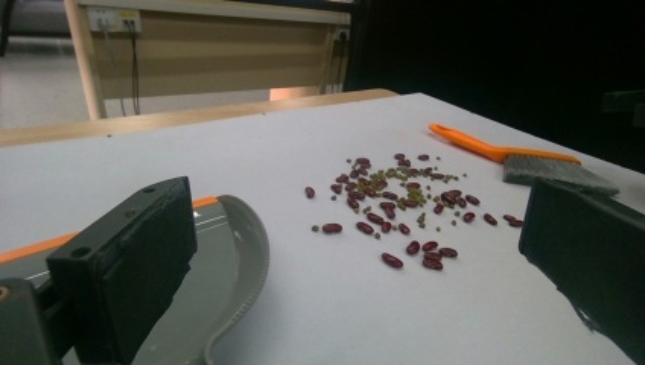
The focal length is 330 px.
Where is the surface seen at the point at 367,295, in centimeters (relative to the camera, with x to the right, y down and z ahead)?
(3.0, 7.6, 22.3)

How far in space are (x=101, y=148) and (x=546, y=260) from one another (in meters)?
0.388

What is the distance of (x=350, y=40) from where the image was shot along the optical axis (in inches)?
61.00

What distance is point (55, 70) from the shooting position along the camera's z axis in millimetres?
2357

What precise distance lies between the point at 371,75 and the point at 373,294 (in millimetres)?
1391

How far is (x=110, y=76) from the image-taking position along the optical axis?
52.37 inches

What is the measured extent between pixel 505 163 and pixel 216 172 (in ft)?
1.166

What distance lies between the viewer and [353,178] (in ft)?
1.176

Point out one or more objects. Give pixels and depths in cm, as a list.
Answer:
- grey dustpan (221,280): 21.2 cm

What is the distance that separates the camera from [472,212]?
0.332m

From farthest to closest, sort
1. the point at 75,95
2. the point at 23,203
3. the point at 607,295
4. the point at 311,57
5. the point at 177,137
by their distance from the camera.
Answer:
the point at 75,95 > the point at 311,57 > the point at 177,137 > the point at 23,203 > the point at 607,295

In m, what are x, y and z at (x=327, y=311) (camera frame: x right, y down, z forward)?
(0.003, 0.081, 0.207)

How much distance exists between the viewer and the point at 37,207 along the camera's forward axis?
0.818 feet

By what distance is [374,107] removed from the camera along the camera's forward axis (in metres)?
0.599

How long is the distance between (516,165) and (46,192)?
495mm

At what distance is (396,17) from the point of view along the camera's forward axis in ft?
4.265

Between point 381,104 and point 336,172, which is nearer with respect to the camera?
point 336,172
